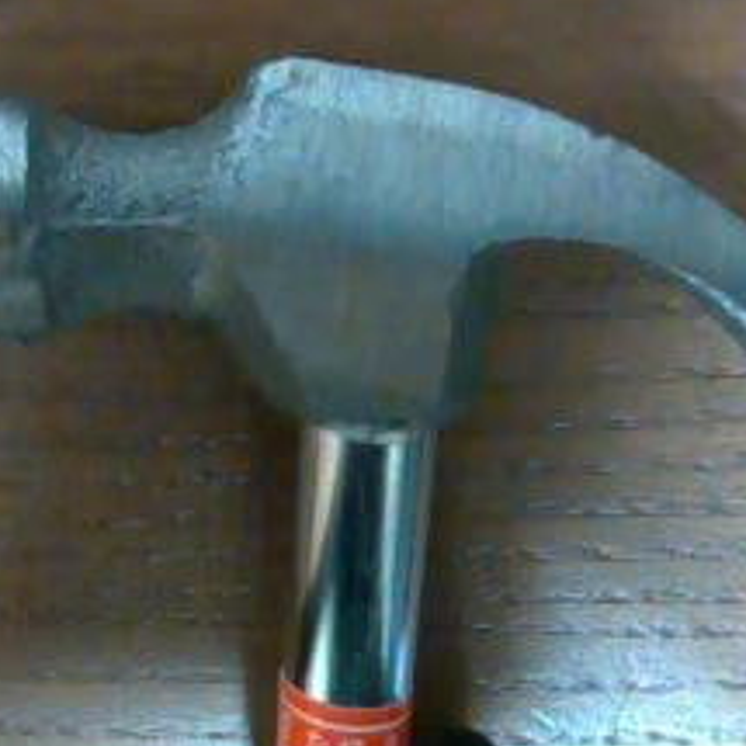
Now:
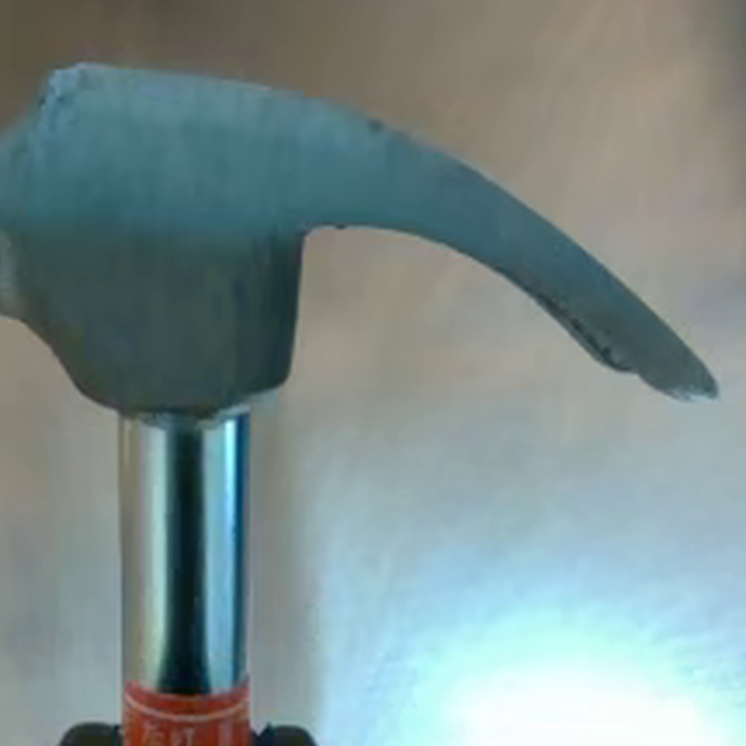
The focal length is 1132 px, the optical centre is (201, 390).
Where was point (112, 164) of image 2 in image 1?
moved
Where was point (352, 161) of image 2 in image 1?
moved
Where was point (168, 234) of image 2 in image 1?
moved
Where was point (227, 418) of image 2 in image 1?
on the gripper
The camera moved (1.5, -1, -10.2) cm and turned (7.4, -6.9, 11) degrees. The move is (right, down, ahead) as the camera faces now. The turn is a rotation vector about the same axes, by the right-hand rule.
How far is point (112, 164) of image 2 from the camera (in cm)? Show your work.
In image 1: it moved, so can't triangulate
Estimated depth ≈ 7.4 cm
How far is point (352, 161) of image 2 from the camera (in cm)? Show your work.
In image 1: it moved, so can't triangulate
Estimated depth ≈ 7.6 cm
